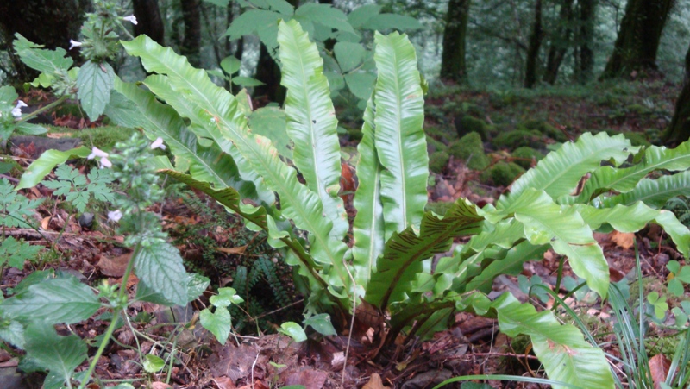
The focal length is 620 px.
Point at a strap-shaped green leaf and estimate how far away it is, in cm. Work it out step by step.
Location: (248, 147)
Edge pixels: (145, 35), (348, 284)
Size in pixels = √((348 - 145)² + (284 - 35)²) = 321 px
Real size ≈ 37.0 cm
Distance from the camera = focal length × real size / size in pixels = 620 × 37.0 / 321 = 71.5 cm
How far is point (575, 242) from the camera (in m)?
0.527
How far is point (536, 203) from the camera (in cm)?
56.6
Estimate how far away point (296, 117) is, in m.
0.770
